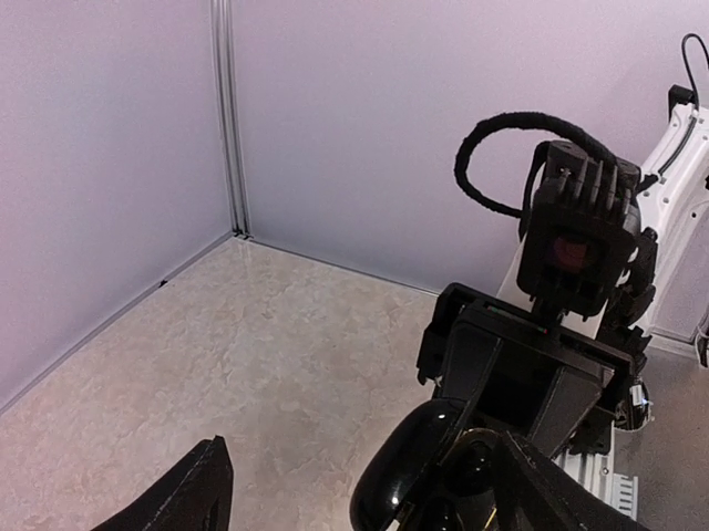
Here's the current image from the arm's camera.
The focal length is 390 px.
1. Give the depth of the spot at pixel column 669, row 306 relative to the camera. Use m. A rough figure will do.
Roughly 0.55 m.
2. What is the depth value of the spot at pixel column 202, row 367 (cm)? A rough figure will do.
Roughly 53 cm.
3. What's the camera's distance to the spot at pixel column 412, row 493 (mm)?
Roughly 95 mm.
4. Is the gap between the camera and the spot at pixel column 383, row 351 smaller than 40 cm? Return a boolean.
False
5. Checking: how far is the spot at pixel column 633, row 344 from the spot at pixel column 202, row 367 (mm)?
Roughly 564 mm.
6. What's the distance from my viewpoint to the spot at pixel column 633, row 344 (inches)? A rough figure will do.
Roughly 14 in.
